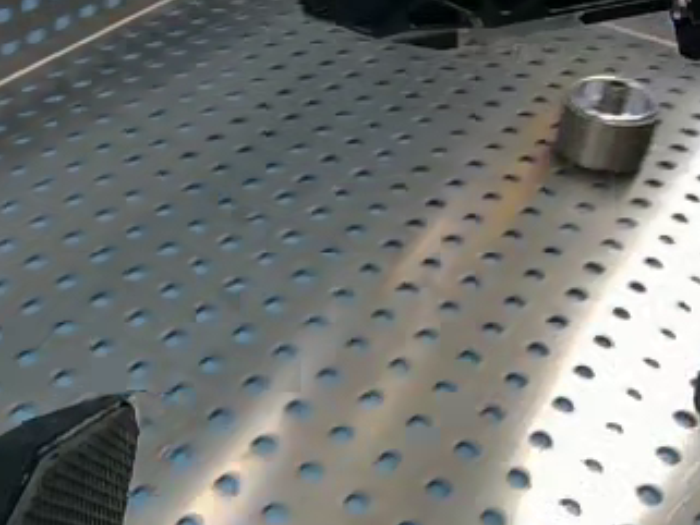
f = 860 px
Along the camera's viewing axis, the spot at (445, 3) is 16.3 cm out.
The range from the camera to the spot at (121, 127) is 33.8 cm.
The camera's distance to the spot at (138, 171) comes out to 31.8 cm.
The 3D distance between the spot at (232, 133) and the spot at (121, 127) comes to 4.4 cm.
The camera sees the spot at (195, 349) at a depth of 25.4 cm.
Seen from the camera, the spot at (232, 133) lies at a depth of 33.7 cm.
Relative to the camera, the spot at (384, 245) sits at a depth of 29.3 cm.
The estimated distance from the spot at (138, 171) to the spot at (384, 245) is 9.7 cm.
